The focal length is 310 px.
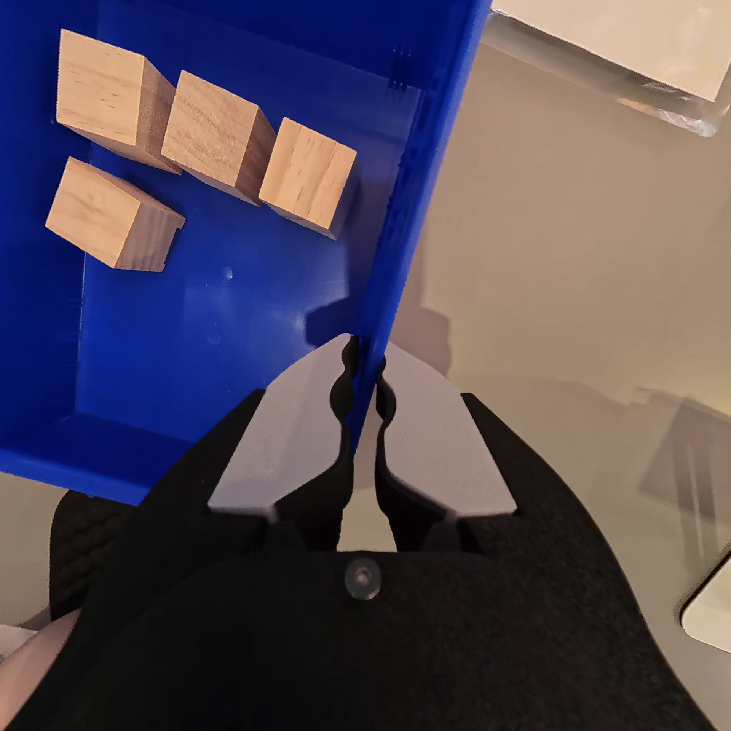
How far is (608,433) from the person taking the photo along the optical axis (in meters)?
0.224

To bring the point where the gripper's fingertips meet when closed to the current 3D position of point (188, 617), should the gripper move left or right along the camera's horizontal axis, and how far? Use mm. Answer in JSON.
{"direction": "left", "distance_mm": 25}

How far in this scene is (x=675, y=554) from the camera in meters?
0.269

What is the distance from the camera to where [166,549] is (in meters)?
0.055

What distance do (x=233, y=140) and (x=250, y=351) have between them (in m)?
0.117

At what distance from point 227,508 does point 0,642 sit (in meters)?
0.453

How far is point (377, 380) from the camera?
4.58 inches

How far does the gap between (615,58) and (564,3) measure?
4.0 centimetres

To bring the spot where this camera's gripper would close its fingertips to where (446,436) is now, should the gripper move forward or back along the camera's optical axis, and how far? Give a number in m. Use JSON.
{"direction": "back", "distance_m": 0.063}

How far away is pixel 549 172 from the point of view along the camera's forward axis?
185 millimetres

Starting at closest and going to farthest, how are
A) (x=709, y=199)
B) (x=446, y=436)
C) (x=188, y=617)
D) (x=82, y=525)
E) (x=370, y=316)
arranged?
(x=188, y=617)
(x=446, y=436)
(x=370, y=316)
(x=709, y=199)
(x=82, y=525)

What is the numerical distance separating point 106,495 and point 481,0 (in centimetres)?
28.3

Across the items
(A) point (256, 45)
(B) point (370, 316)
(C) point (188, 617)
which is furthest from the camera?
(A) point (256, 45)

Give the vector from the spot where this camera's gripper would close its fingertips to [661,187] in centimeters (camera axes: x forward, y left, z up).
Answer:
(4.3, -18.0, 9.8)

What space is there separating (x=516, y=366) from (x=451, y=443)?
16.1 centimetres

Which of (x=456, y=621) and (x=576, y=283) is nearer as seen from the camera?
(x=456, y=621)

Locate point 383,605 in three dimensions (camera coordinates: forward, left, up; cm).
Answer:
(4.6, -0.3, -3.6)

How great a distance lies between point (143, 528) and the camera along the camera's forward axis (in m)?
0.058

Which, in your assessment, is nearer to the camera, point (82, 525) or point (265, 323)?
point (265, 323)

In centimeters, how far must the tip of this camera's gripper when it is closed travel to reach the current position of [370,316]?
1.3

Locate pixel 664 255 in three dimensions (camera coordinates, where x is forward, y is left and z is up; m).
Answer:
(0.195, -0.190, 0.070)

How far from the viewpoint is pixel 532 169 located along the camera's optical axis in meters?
0.185

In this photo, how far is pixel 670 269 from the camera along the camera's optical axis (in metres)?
0.197

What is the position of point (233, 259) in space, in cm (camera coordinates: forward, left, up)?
(19.5, 8.4, 6.8)

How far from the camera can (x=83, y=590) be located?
0.799 feet

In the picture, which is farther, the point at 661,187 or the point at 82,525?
the point at 82,525

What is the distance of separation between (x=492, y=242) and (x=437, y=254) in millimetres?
35
